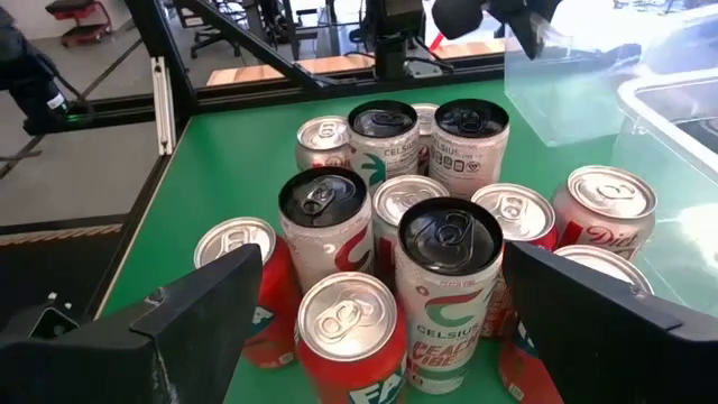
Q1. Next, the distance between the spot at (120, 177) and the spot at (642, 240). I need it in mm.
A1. 2111

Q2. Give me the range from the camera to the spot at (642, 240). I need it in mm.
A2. 244

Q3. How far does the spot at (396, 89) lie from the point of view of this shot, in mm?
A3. 636

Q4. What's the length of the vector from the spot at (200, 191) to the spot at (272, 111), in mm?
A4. 207

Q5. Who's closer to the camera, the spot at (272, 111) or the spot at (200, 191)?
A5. spot at (200, 191)

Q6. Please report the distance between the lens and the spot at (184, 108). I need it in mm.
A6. 608

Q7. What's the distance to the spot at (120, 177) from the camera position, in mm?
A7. 1826

